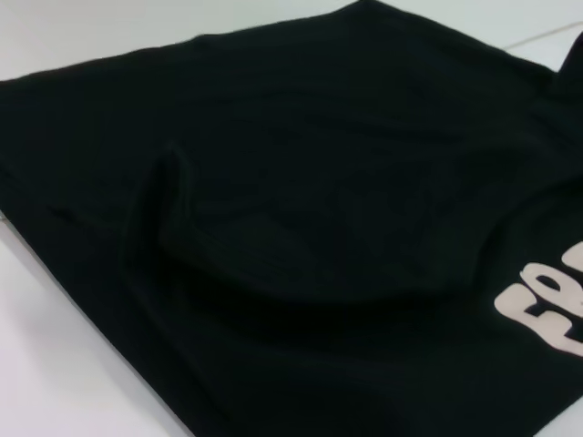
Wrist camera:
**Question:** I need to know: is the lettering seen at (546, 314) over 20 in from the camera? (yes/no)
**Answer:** no

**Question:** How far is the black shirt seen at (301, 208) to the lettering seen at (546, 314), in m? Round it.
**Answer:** 0.15 m

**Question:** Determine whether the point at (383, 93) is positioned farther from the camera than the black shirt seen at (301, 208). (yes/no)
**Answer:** yes

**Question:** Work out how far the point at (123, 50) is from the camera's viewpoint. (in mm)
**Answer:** 507 mm

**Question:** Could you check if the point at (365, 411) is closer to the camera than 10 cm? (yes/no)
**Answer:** no

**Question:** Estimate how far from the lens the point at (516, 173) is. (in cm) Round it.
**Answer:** 39 cm

